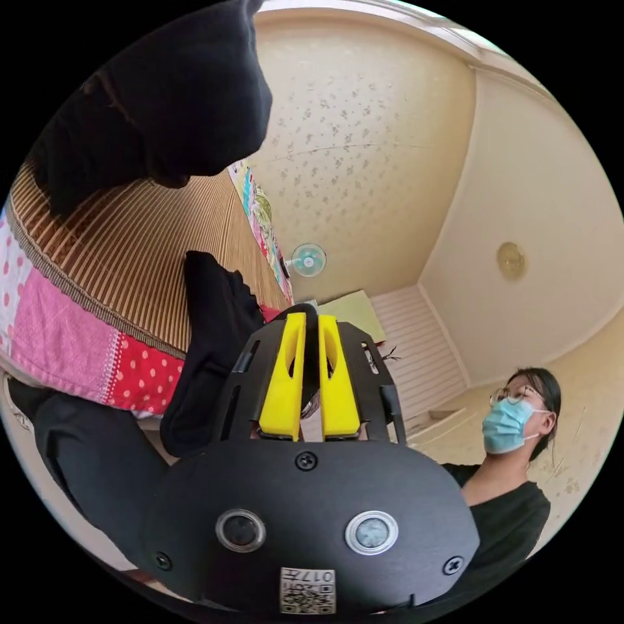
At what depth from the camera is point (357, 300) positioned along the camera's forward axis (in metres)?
3.714

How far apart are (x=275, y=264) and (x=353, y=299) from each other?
86.20 inches

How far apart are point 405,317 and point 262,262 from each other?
3.467 m

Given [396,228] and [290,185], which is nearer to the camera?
[290,185]

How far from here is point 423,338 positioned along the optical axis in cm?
352.5

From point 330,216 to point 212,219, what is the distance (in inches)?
82.45

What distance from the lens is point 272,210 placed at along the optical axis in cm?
202.0

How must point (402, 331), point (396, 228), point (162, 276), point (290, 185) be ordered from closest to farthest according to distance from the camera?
point (162, 276) < point (290, 185) < point (396, 228) < point (402, 331)

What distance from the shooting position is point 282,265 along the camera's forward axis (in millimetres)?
2331

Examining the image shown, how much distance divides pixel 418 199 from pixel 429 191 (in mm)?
244

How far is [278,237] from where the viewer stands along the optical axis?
2.370m

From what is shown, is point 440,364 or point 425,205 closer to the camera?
point 425,205

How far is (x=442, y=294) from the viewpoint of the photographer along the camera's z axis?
3356mm

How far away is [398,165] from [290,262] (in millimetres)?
2033

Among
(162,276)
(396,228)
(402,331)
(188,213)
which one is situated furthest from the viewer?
(402,331)

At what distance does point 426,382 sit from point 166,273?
409.4 cm

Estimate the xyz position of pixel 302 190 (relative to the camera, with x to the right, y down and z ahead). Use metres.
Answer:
(-0.162, -1.549, 1.897)

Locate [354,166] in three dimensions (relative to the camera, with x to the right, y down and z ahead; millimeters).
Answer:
(466, -1841, 1724)

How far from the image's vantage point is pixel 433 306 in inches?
147.59

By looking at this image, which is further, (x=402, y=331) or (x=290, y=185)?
(x=402, y=331)

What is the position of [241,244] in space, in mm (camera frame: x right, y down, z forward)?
(-395, -398, 879)

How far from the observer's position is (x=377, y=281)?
12.220 ft

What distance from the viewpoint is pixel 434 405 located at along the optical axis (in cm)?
296.5
